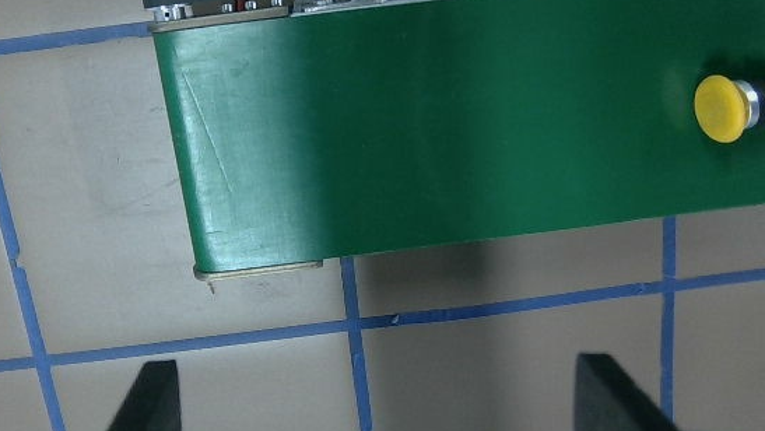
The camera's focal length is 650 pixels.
Query: How far is it, along the gripper's heading, from the fingertips to the yellow button?
Options: 73.0 centimetres | 11.6 centimetres | 39.6 centimetres | 21.4 centimetres
Result: 21.4 centimetres
Query: Should the jaws be shifted right to match up with the yellow button?
Options: Yes | No
Result: Yes
Query: Where does the yellow button lie vertically with respect to the gripper's line of approach, according to the wrist camera?
Options: 5.5 centimetres up | 5.5 centimetres down
Result: 5.5 centimetres up
